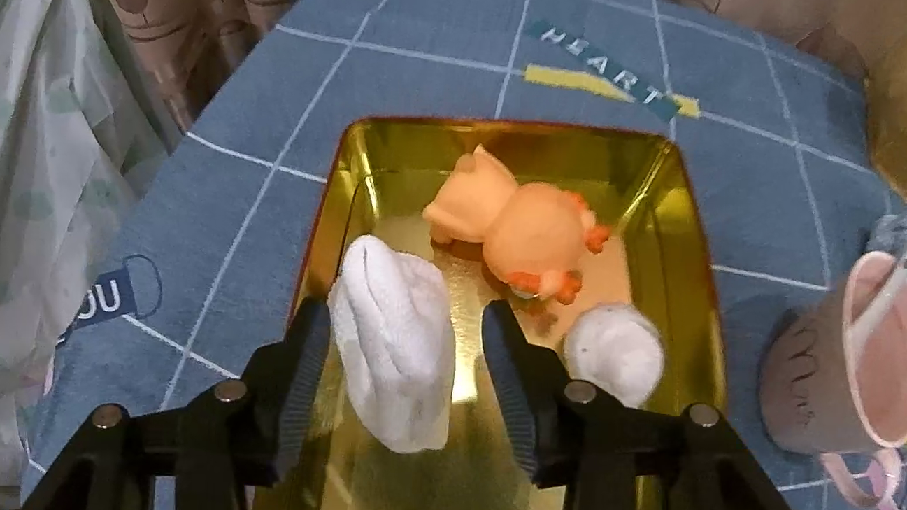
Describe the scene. A shiny gold tray sits on a blue cloth with a white grid pattern and some printed words. Inside it are an orange toy, a folded white cloth item and a small round white object. A pink mug stands to the right, and a dark two-jawed gripper reaches in from the bottom.
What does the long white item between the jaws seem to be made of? It seems to be made of soft fabric.
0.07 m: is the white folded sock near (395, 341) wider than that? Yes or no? no
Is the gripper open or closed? It is open.
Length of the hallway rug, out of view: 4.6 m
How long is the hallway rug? The hallway rug is 4.6 m long.
